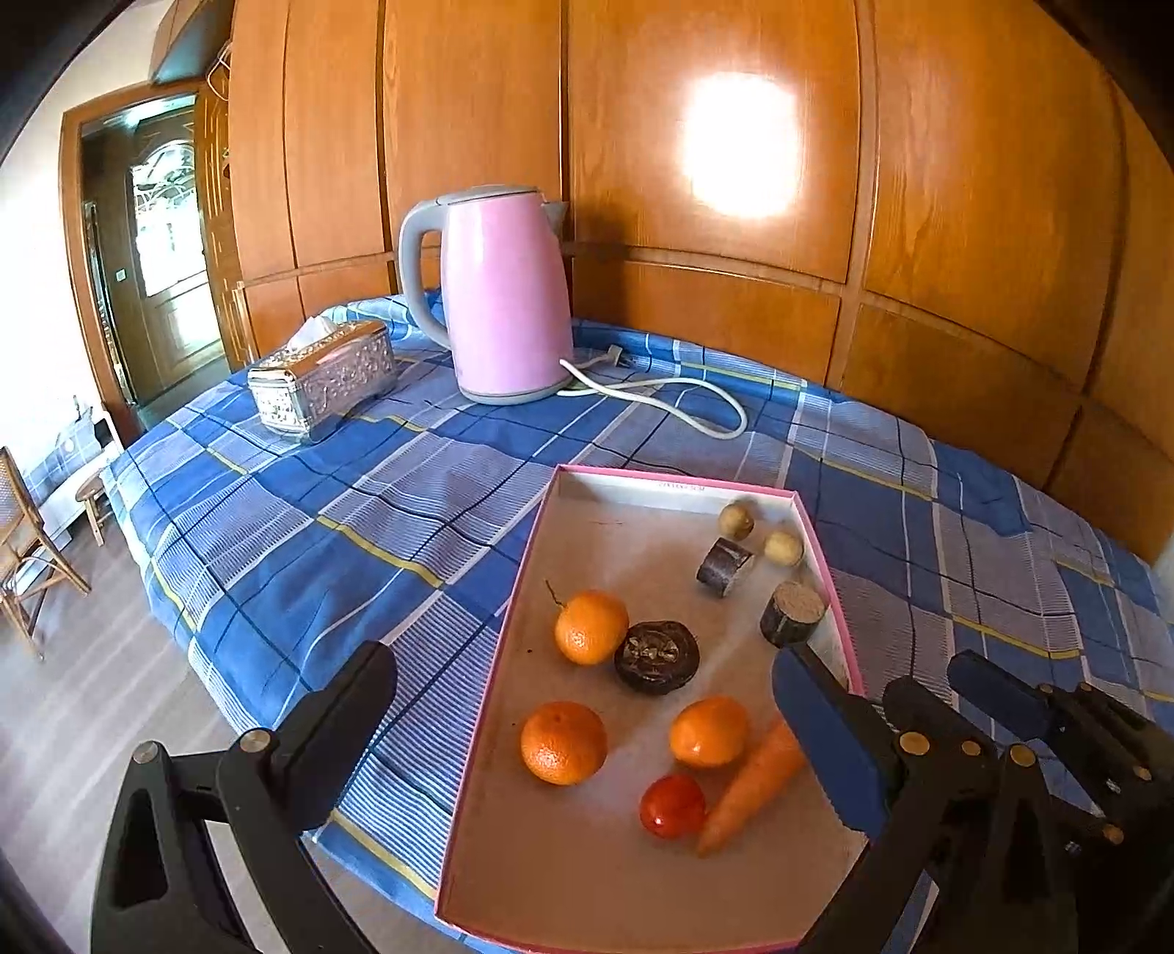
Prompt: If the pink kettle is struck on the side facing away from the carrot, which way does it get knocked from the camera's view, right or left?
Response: Right

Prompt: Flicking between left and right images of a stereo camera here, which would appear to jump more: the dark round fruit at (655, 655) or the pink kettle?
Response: The dark round fruit

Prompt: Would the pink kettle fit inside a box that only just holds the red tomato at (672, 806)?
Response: No

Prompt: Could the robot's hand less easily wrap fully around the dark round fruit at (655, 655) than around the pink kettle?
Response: No

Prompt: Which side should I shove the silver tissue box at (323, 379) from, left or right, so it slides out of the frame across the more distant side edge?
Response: Left

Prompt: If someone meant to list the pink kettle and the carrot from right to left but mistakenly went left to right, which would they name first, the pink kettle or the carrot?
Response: The pink kettle

